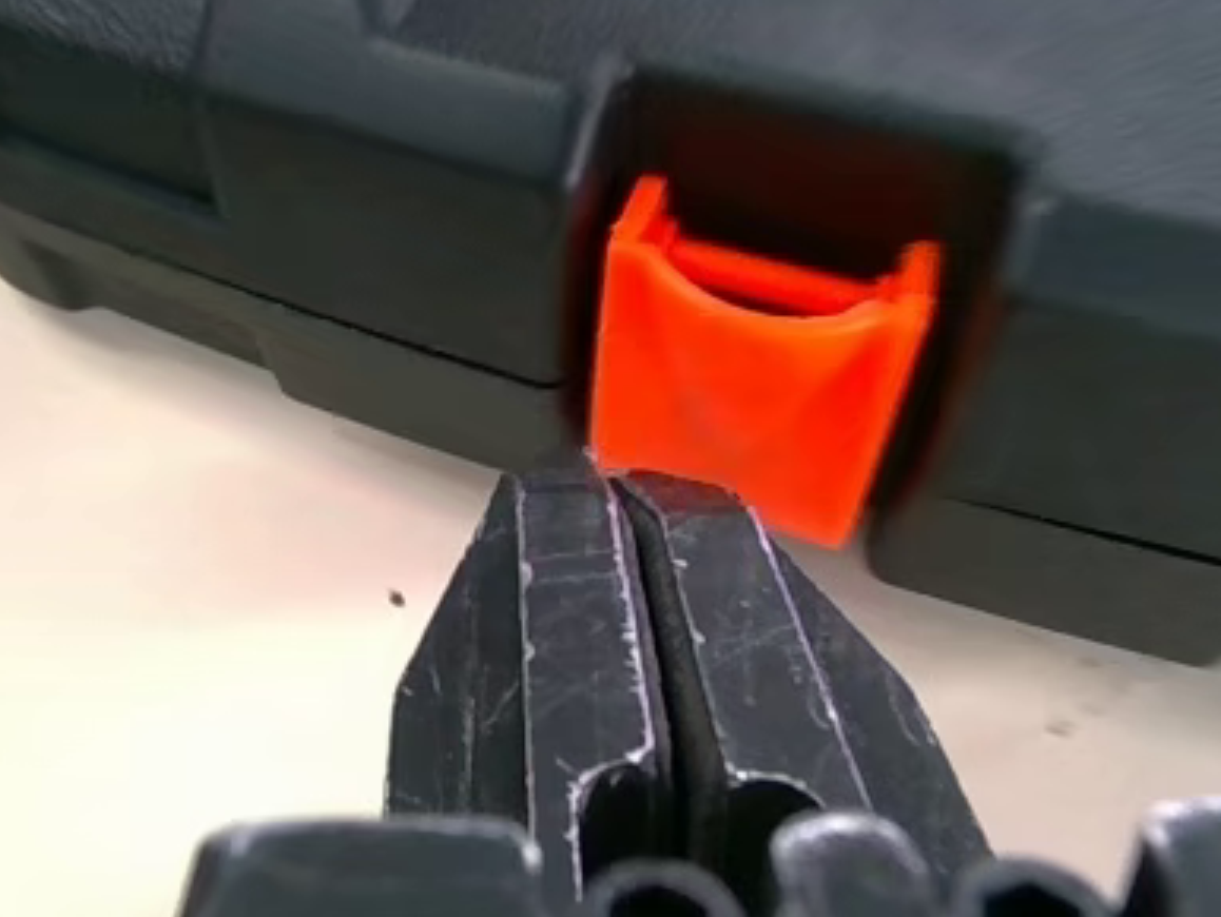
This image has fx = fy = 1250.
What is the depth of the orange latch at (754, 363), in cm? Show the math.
True span ≈ 2.8 cm
Opposite edges: (599, 325), (903, 400)
Span in the image = sqrt((903 - 599)^2 + (400 - 325)^2) = 313 px
Distance from the camera = focal length * true span / span in the image = 1250 * 2.8 / 313 = 11.2 cm
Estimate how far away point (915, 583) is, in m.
0.14
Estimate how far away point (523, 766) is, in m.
0.06
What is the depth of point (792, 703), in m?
0.07
